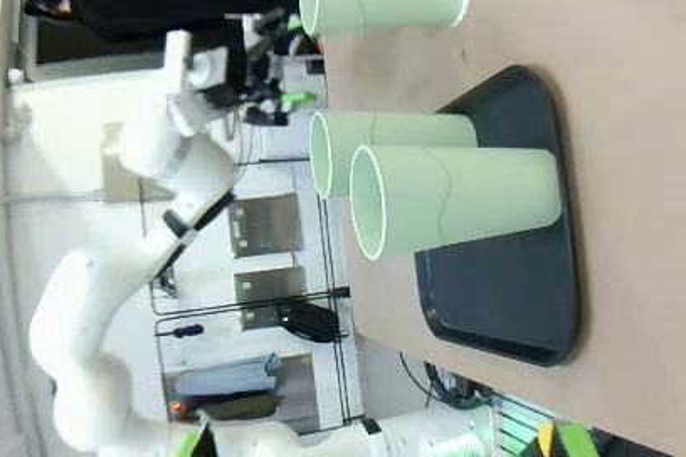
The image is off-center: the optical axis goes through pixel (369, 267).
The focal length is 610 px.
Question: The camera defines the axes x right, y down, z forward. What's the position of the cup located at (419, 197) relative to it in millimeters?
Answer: (35, -53, 428)

